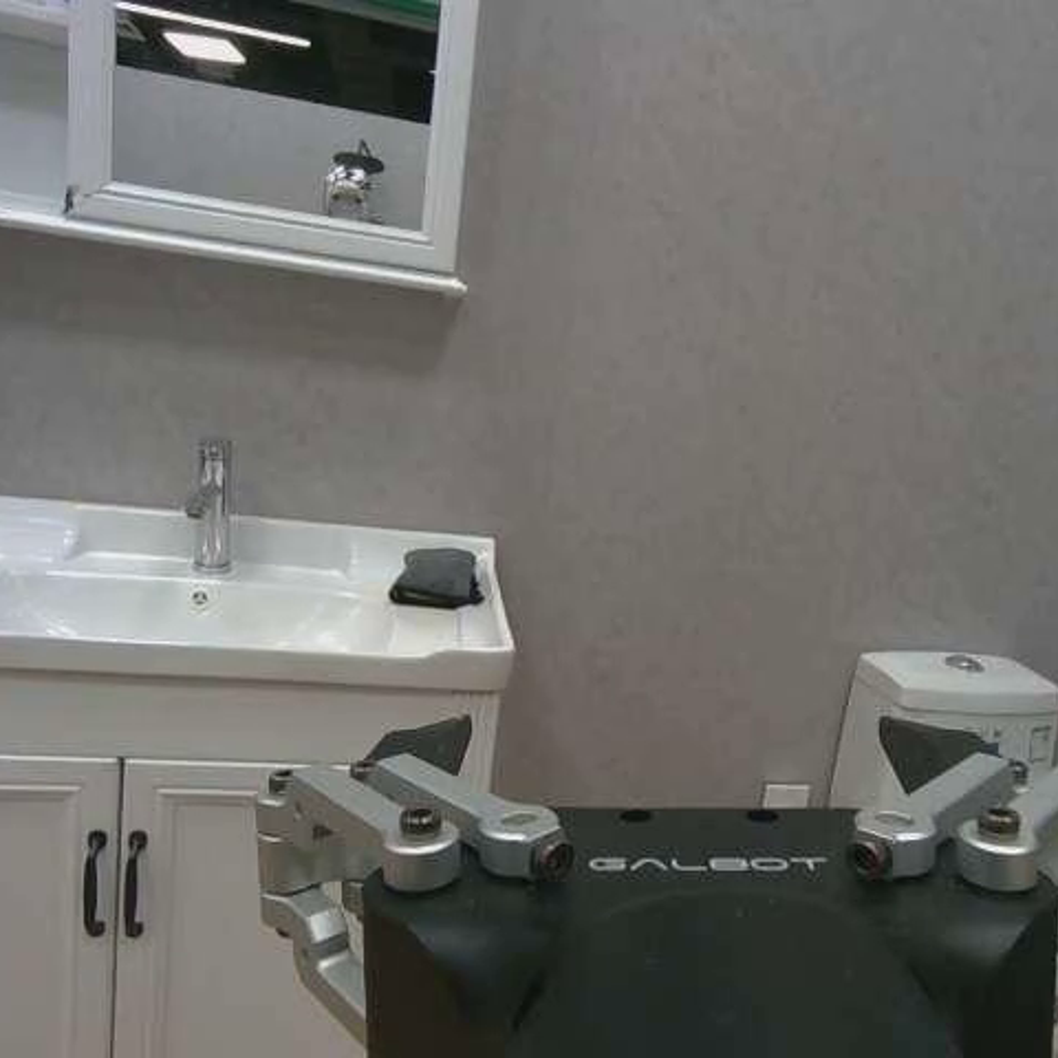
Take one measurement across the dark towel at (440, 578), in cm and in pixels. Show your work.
Physical size ≈ 10.5 cm
Edges: (397, 578), (474, 578)
Size in pixels = 474 − 397 = 77 px
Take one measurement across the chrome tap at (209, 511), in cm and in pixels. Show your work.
Physical size ≈ 18.6 cm
Edges: (209, 439), (209, 571)
Size in pixels = 571 − 439 = 132 px
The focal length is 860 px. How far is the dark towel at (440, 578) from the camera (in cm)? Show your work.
Depth = focal length × physical size ÷ size in pixels = 860 × 10.5 ÷ 77 = 117.3 cm
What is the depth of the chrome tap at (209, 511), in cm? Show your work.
Depth = focal length × physical size ÷ size in pixels = 860 × 18.6 ÷ 132 = 121.2 cm
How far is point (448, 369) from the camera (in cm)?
127.7
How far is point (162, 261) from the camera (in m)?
1.167
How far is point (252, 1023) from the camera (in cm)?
94.8
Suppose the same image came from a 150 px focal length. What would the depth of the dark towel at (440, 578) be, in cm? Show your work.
Depth = focal length × physical size ÷ size in pixels = 150 × 10.5 ÷ 77 = 20.5 cm
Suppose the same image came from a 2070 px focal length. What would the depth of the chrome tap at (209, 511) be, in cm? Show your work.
Depth = focal length × physical size ÷ size in pixels = 2070 × 18.6 ÷ 132 = 291.7 cm
